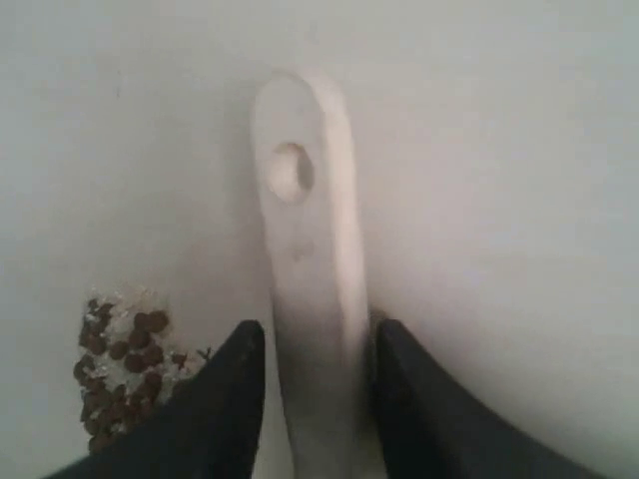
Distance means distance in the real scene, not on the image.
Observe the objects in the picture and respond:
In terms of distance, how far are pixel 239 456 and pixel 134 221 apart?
0.466 ft

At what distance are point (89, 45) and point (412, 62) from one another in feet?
0.55

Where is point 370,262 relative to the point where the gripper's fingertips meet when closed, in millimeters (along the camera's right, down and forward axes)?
(13, -22, 15)

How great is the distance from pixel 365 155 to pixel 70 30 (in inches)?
7.12

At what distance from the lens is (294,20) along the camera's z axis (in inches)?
5.86

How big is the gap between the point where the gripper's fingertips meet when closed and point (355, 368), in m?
0.008

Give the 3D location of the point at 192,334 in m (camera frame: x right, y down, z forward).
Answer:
(-0.047, 0.043, 0.185)

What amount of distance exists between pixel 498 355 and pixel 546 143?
0.05 metres

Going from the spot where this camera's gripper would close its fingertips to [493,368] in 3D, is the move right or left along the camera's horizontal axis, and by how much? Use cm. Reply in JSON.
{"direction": "right", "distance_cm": 3.9}

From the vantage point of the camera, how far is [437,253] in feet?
0.40

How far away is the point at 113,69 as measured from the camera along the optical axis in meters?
0.21

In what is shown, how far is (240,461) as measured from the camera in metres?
0.09

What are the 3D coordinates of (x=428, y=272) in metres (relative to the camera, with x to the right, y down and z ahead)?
(0.028, 0.013, 0.124)

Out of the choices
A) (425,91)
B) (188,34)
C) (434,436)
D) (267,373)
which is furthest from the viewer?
(188,34)

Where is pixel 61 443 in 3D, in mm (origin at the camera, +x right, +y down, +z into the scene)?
(-131, 114, 254)

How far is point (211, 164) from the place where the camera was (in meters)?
0.18

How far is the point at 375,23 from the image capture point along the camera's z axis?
131 mm

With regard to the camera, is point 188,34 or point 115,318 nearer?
point 188,34

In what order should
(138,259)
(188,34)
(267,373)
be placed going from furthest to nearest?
(138,259)
(188,34)
(267,373)

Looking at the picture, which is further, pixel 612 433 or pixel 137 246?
pixel 137 246

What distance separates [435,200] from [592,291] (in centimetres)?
3.9

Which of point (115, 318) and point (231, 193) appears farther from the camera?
point (115, 318)

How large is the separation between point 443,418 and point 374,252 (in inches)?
2.41

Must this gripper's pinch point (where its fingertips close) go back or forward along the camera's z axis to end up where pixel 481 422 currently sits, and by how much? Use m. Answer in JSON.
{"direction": "back", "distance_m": 0.044}

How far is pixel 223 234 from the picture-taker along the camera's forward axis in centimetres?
17.3

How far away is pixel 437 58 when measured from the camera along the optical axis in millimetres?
121

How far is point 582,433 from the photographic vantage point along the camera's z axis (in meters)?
0.10
